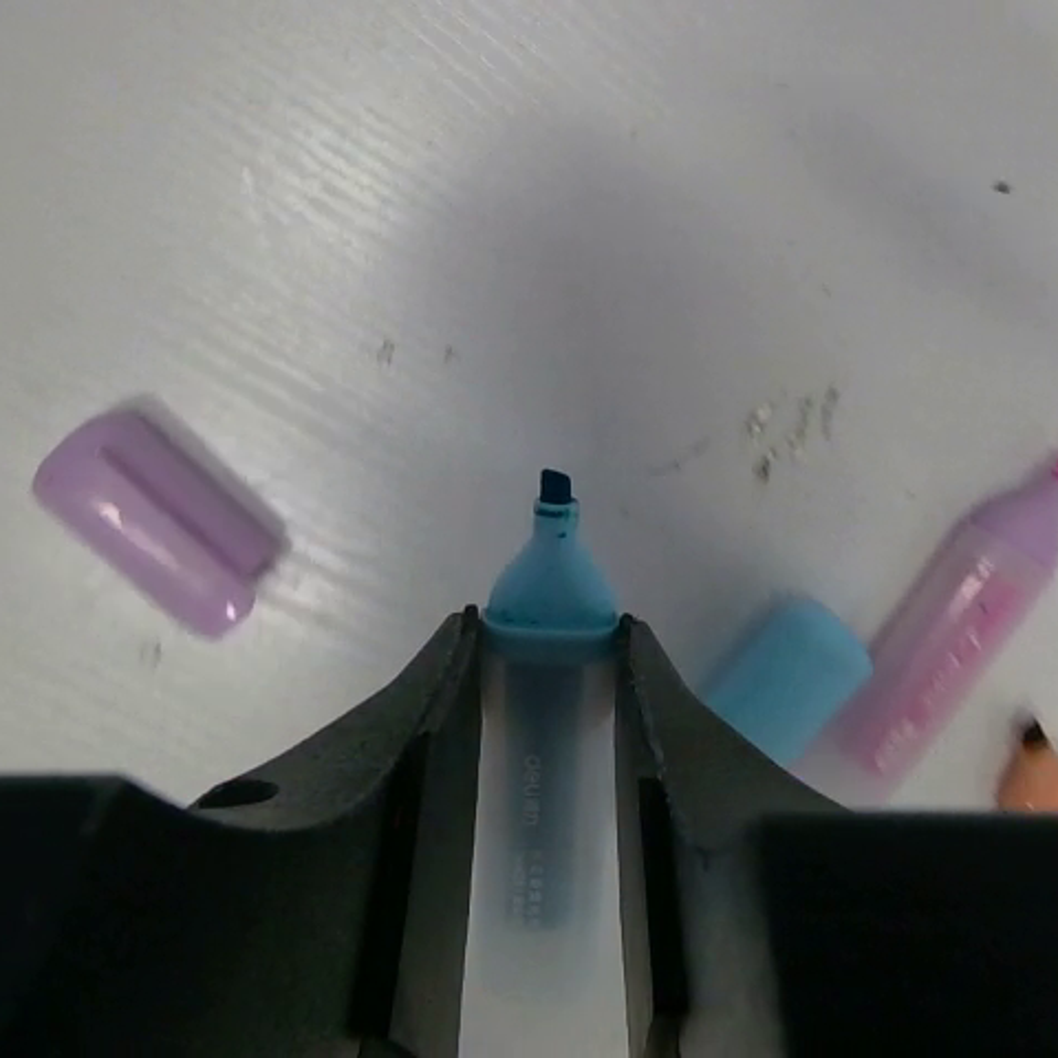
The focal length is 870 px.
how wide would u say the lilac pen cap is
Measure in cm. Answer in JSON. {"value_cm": 2.4}
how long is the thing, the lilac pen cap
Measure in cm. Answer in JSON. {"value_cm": 4.4}
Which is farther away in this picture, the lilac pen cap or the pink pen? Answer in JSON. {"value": "pink pen"}
